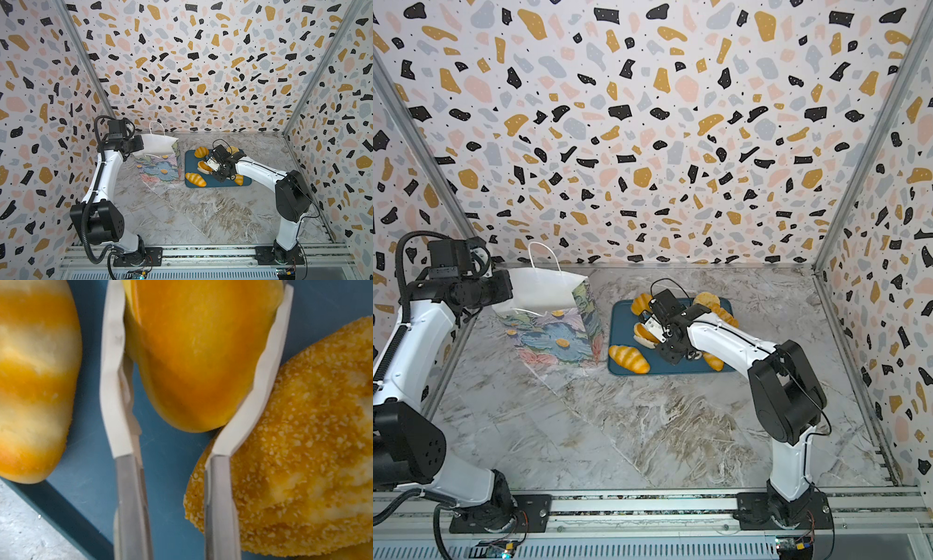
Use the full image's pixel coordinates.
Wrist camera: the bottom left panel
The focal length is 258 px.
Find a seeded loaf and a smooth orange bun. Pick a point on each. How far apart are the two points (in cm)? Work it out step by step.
Seeded loaf: pixel (333, 441), depth ≈ 10.9 cm
Smooth orange bun: pixel (197, 330), depth ≈ 9.8 cm
Gap in the image plane ≈ 7.0 cm
Depth gap = 10.9 - 9.8 = 1.1 cm
Straight-line distance = √(gap in the image plane² + depth gap²) = √(7.0² + 1.1²) = 7.1 cm
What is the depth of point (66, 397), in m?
0.119
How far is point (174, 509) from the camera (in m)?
0.159
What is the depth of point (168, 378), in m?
0.103
